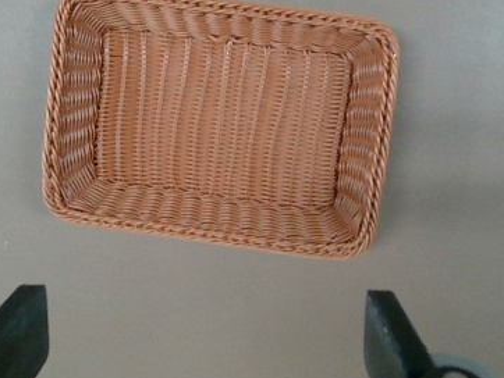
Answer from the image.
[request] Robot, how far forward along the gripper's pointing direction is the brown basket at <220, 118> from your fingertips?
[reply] 437 millimeters
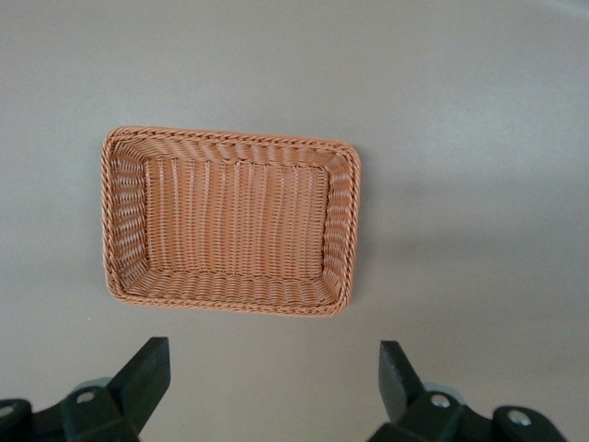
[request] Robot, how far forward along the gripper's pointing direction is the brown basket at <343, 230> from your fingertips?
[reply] 335 millimeters
